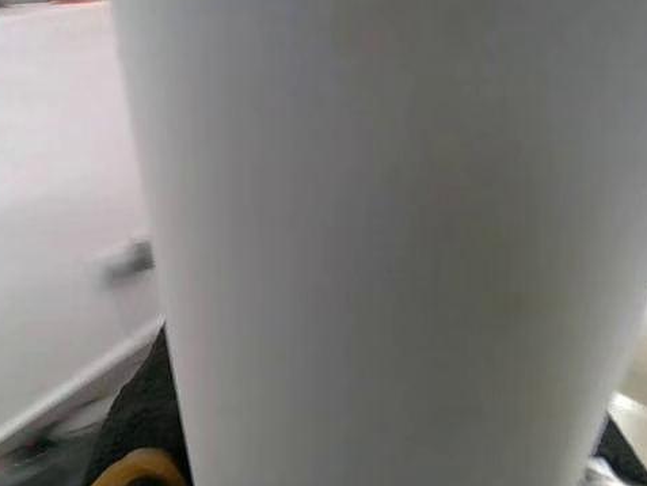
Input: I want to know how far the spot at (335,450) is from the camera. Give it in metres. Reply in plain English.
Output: The camera sees the spot at (335,450) at a depth of 0.061 m.
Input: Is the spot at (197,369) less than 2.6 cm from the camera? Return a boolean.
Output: false
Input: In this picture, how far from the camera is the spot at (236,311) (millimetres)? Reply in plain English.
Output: The camera is separated from the spot at (236,311) by 56 mm.
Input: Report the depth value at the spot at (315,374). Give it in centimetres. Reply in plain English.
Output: The camera sees the spot at (315,374) at a depth of 5.7 cm.
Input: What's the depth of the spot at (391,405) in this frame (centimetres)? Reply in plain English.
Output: The spot at (391,405) sits 5.8 cm from the camera.
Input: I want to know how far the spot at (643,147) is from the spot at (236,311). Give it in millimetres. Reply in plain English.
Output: The vector from the spot at (643,147) to the spot at (236,311) has a length of 40 mm.
